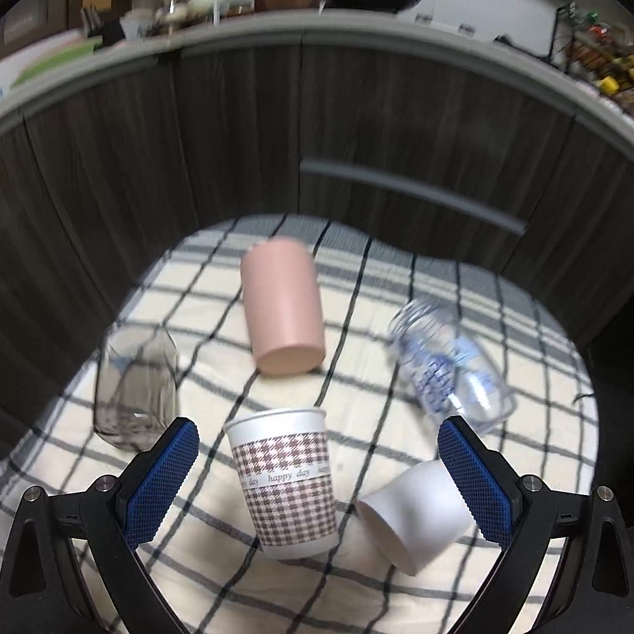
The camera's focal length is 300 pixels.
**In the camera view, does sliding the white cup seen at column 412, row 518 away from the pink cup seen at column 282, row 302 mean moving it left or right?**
right

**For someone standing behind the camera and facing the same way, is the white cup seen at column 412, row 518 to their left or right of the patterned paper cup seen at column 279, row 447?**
right

